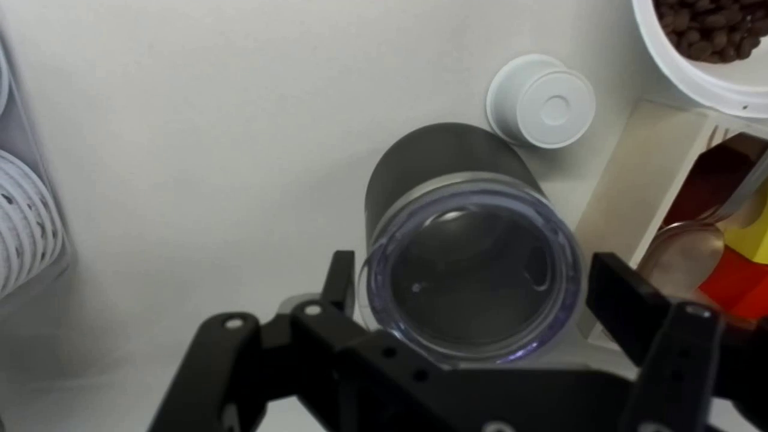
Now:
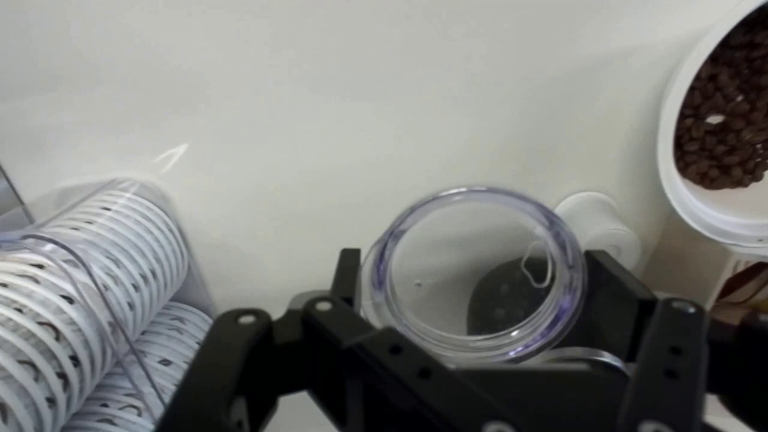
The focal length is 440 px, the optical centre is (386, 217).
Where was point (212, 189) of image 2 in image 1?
out of view
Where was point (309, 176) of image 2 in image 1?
out of view
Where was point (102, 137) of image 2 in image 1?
out of view
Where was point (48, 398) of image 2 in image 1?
out of view
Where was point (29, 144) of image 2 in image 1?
out of view
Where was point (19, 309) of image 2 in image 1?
out of view
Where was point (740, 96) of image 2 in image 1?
out of view
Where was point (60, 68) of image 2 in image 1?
out of view
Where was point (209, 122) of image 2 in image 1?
out of view
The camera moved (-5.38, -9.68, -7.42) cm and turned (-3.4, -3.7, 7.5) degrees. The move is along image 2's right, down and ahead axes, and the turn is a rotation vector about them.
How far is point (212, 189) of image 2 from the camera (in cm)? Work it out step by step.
In image 1: out of view, so can't triangulate
Depth: about 30.7 cm
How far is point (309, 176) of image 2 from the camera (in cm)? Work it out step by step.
In image 1: out of view, so can't triangulate
Depth: about 30.2 cm
